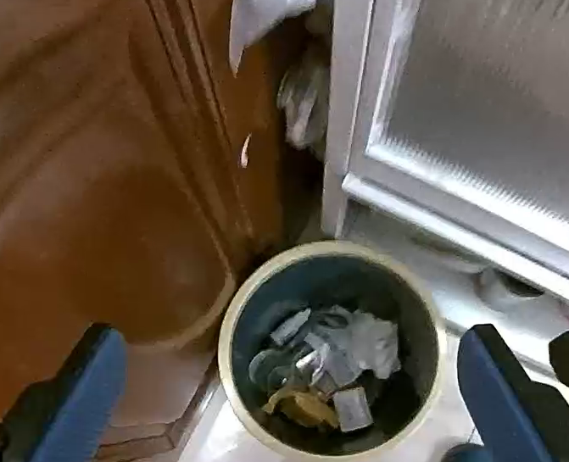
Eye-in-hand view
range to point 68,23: 13.8 centimeters
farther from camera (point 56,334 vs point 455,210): point 455,210
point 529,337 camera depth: 63.8 centimeters
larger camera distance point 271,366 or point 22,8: point 271,366
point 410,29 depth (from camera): 25.6 centimeters
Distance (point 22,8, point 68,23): 2.4 centimeters
